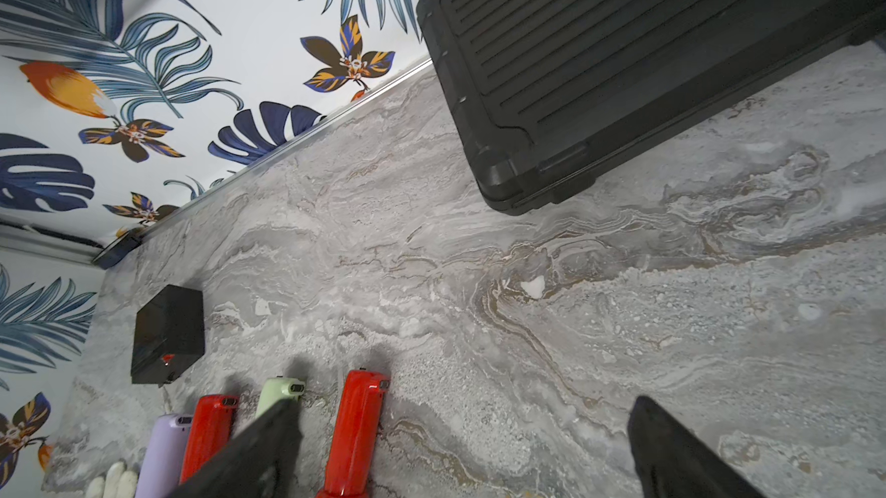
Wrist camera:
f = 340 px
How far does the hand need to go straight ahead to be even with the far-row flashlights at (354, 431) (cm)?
12.3cm.
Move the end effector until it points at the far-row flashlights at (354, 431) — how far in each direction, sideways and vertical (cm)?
9.8cm to the left; 18.9cm down.
